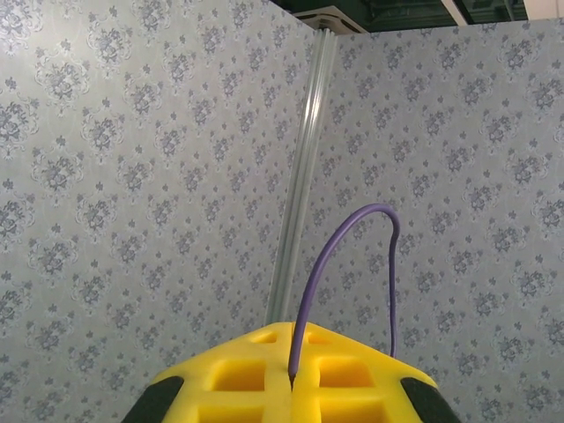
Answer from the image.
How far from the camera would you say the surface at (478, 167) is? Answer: Approx. 65.4 centimeters.
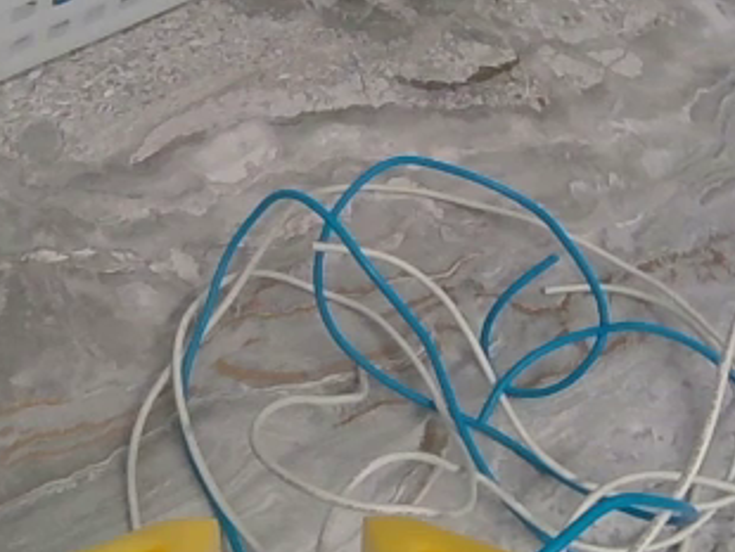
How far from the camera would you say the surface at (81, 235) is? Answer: Approx. 21.7 centimeters.
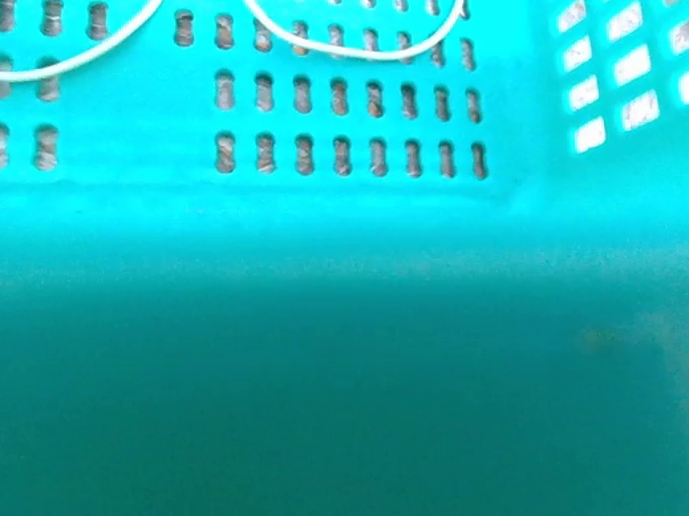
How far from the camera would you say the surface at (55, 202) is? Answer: Approx. 11.1 centimeters.
